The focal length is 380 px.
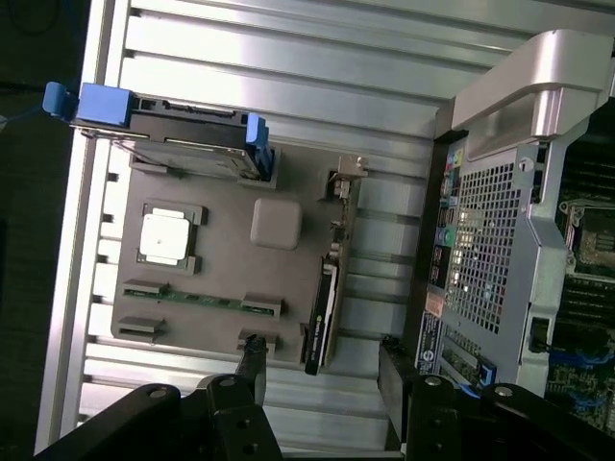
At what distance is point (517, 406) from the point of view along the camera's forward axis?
0.303 feet

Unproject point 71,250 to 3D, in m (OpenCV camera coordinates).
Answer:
(-0.227, 0.015, 0.362)

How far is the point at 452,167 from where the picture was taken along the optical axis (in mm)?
340

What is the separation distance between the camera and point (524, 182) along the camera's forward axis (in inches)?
8.68

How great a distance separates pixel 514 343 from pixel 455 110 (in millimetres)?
195

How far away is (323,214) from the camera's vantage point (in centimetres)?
36.5

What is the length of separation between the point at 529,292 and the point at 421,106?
0.746 ft

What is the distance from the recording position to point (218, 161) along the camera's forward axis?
0.263 m

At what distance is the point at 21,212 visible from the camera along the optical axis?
3.932 ft

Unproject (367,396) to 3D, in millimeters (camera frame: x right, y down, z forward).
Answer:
(61, 161, 377)

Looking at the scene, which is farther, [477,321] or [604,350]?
[604,350]

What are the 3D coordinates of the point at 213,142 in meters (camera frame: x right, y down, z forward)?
(-0.052, -0.052, 0.212)

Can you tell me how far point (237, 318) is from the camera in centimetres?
36.4

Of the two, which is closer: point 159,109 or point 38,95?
point 159,109

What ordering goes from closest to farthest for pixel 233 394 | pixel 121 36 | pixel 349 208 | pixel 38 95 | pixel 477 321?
pixel 233 394
pixel 477 321
pixel 349 208
pixel 121 36
pixel 38 95

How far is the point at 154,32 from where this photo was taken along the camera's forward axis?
0.363 metres

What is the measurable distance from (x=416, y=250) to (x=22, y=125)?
53.60 inches

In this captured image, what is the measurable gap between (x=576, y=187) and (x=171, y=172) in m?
0.379

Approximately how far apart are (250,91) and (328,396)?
1.016 feet

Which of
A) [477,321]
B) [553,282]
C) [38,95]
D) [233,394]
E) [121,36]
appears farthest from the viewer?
[38,95]

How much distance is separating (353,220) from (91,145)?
0.261m

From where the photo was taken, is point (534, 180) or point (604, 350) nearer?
point (534, 180)

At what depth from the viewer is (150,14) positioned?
14.35 inches
